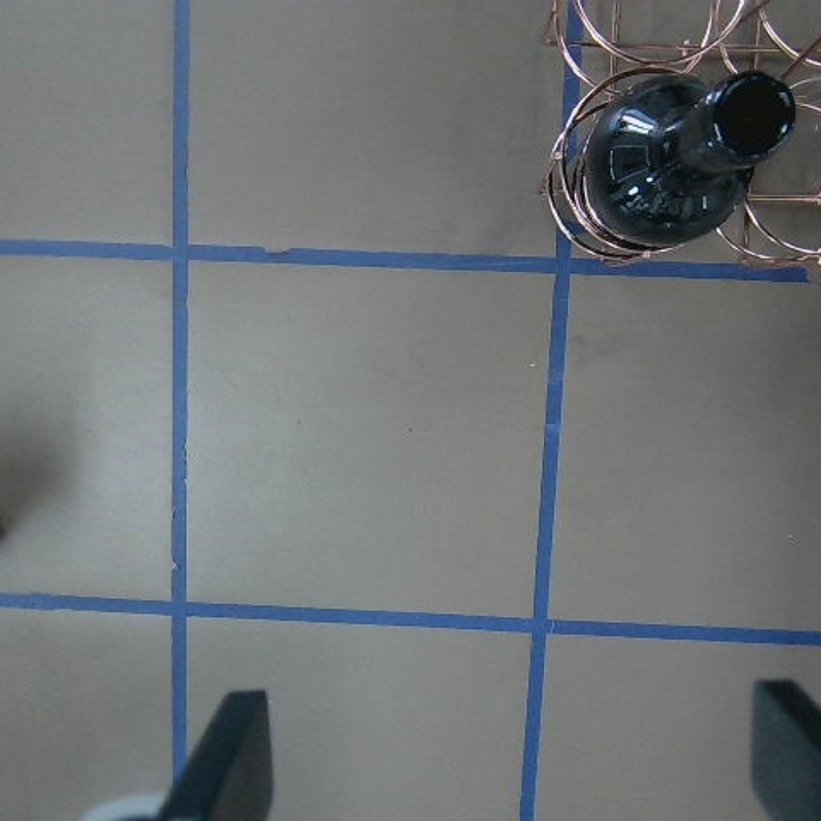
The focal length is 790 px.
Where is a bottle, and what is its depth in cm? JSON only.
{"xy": [673, 153], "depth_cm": 29.5}
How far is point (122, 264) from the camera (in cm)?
50.9
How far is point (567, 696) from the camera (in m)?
0.54
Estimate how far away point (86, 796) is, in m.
0.56
